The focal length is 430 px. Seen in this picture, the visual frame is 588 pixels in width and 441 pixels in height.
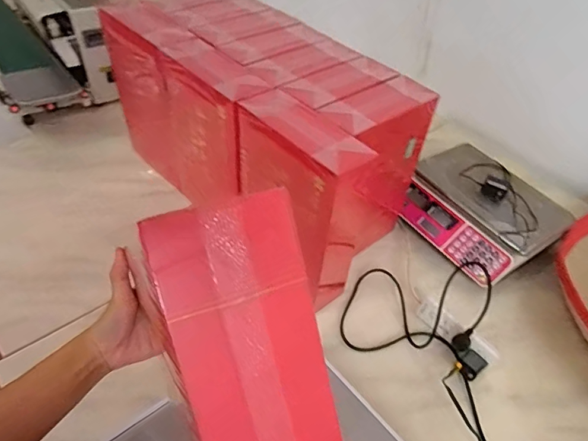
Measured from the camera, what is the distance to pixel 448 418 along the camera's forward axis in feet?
2.344

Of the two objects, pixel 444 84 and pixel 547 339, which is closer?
pixel 547 339

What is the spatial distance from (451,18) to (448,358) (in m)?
1.118

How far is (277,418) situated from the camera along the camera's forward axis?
0.275 metres

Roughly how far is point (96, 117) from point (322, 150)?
879 mm

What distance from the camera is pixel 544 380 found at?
2.624 feet

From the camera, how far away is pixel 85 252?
3.050 ft

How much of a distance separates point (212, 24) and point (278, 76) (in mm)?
252

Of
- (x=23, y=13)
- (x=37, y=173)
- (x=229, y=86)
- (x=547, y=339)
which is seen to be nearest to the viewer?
(x=229, y=86)

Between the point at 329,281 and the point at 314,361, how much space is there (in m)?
0.661

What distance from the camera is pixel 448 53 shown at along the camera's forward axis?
1501 millimetres

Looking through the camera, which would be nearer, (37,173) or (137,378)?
(137,378)

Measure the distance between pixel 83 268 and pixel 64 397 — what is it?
0.529 metres

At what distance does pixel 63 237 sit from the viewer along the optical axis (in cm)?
96.7

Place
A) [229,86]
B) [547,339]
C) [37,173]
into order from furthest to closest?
[37,173], [547,339], [229,86]

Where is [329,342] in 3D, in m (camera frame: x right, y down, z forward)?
(0.073, 0.246, 0.842)

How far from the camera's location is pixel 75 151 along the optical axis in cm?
119.5

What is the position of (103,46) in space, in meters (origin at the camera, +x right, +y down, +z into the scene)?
(-0.504, -0.457, 1.221)

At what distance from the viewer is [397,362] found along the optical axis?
808mm

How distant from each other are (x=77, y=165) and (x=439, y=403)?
1.041m

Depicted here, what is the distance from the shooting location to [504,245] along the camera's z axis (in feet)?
2.992

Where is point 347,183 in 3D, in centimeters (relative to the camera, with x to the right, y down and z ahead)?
(10.6, -6.9, 83.9)

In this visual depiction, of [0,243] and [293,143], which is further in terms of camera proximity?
[0,243]
